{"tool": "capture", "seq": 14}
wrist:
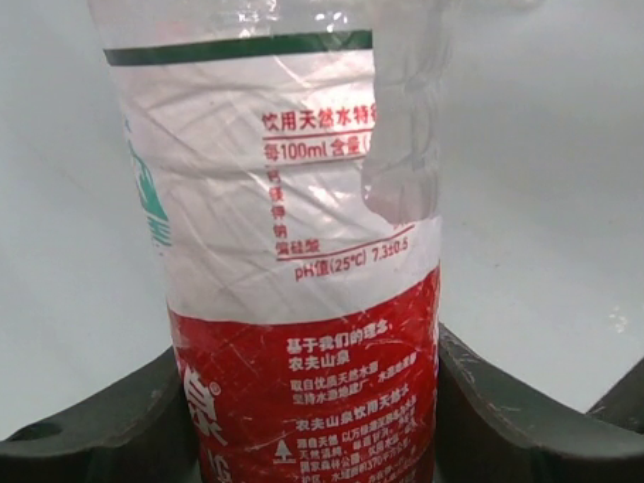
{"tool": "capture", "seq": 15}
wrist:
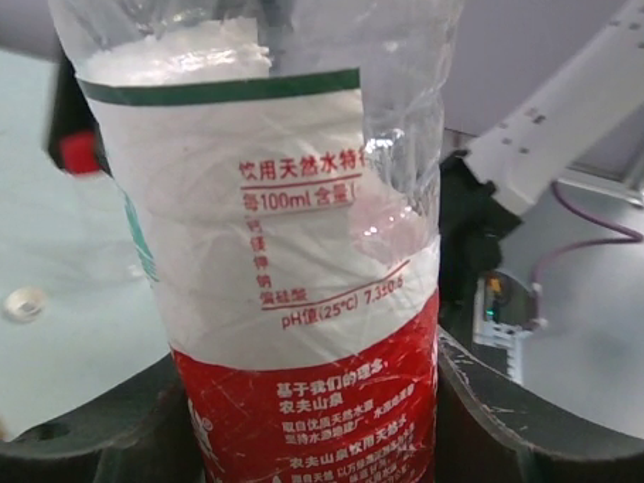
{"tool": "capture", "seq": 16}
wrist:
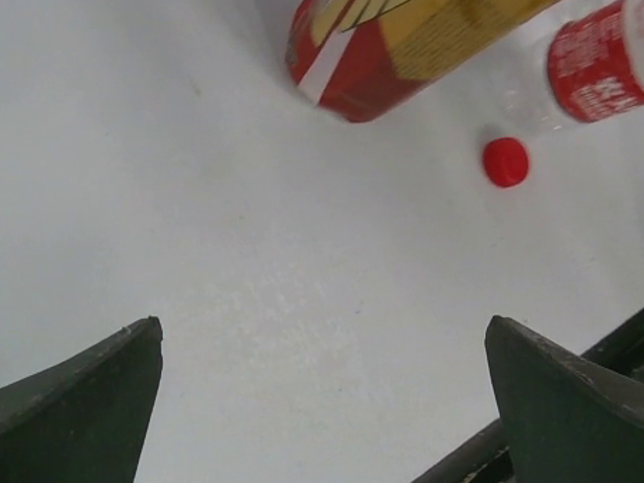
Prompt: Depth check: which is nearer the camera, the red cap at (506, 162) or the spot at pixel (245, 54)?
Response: The spot at pixel (245, 54).

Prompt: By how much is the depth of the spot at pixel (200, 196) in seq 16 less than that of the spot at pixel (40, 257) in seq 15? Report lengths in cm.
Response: 27.6cm.

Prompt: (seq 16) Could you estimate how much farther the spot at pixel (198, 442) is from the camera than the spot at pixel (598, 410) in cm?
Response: Roughly 16.6cm.

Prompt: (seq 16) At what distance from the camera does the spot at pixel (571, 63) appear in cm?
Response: Roughly 31.5cm.

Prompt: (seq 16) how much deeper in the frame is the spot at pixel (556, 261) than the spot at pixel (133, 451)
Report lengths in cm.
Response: Roughly 25.3cm.

